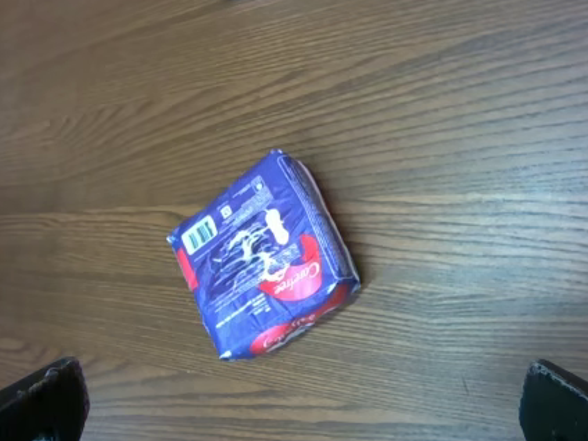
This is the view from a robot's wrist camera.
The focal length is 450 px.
- please estimate depth for the spot at column 197, row 192
[mm] A rough figure will do.
- About 454 mm.
- i need the depth for the spot at column 43, row 113
[mm] A rough figure will do.
- About 597 mm.
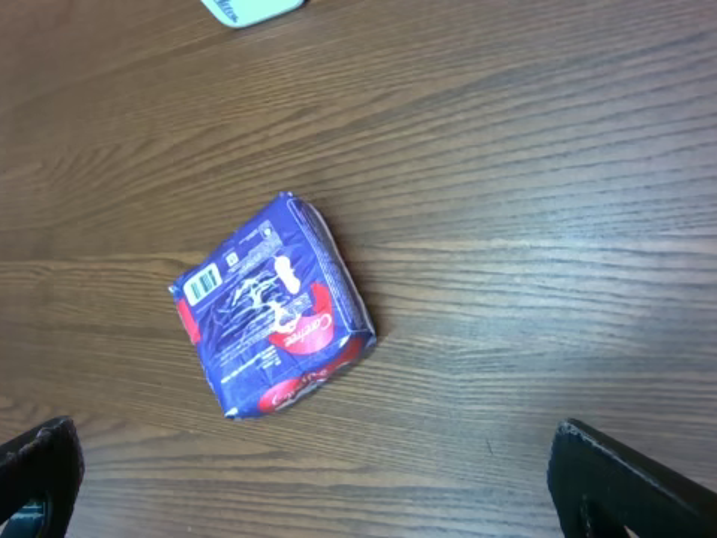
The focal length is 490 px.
- please estimate depth for the spot at column 416, row 181
[mm] A rough figure will do.
- About 366 mm.
- i need the depth for the spot at column 477, row 290
[mm] A rough figure will do.
- About 341 mm.
